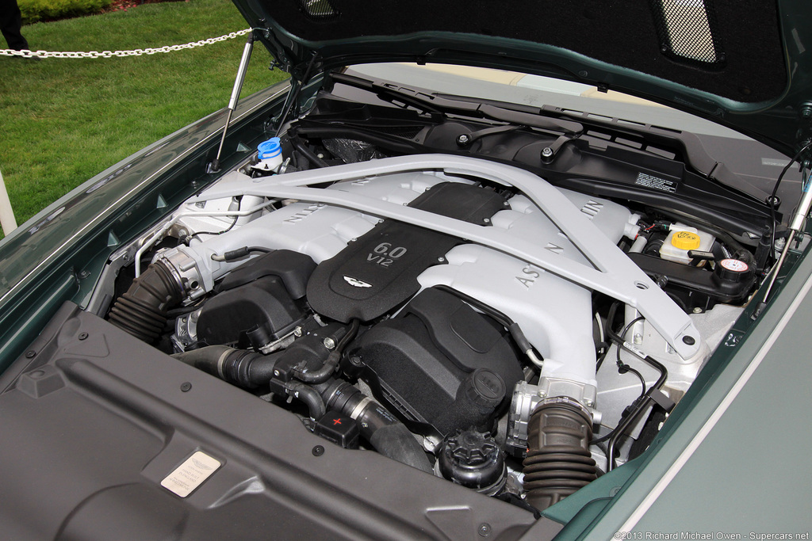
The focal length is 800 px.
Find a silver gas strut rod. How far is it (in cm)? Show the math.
Location: (234, 100)
Endpoints: (212, 171), (251, 32)
Apparent span = √((251 − 212)² + (171 − 32)²) = 144 px
Real span ≈ 35.5 cm
Distance = focal length × real span / apparent span = 800 × 35.5 / 144 = 197.2 cm
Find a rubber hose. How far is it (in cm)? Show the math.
Location: (377, 425)
Endpoints: (326, 385), (433, 472)
Apparent span = √((433 − 326)² + (472 − 385)²) = 138 px
Real span ≈ 23.1 cm
Distance = focal length × real span / apparent span = 800 × 23.1 / 138 = 133.9 cm
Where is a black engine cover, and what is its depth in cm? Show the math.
Location: (395, 256)
Endpoints: (316, 310), (492, 191)
Apparent span = √((492 − 316)² + (310 − 191)²) = 212 px
Real span ≈ 41.2 cm
Distance = focal length × real span / apparent span = 800 × 41.2 / 212 = 155.5 cm
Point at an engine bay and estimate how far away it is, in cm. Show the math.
Location: (444, 296)
Endpoints: (112, 267), (732, 325)
Apparent span = √((732 − 112)² + (325 − 267)²) = 623 px
Real span ≈ 118.1 cm
Distance = focal length × real span / apparent span = 800 × 118.1 / 623 = 151.7 cm
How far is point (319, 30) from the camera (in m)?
1.91
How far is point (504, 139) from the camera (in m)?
1.89
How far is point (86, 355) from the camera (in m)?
1.45
